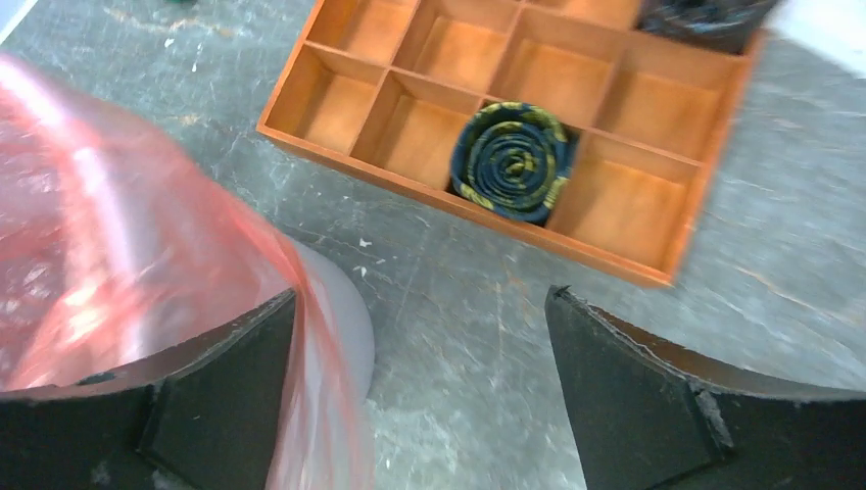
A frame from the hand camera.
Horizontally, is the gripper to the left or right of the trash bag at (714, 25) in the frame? Left
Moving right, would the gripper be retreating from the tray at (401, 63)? Yes
